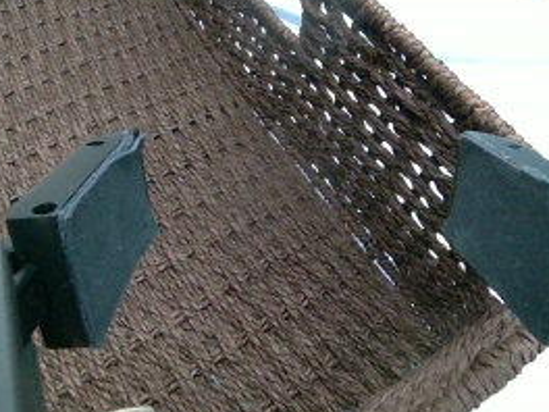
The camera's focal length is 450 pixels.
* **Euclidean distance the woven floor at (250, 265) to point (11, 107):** 0.178 m.
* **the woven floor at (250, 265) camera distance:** 0.233 m.
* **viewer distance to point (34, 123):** 0.267 m.
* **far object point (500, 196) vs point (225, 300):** Point (225, 300).
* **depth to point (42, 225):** 0.074 m.
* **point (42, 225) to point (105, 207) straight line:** 0.016 m.
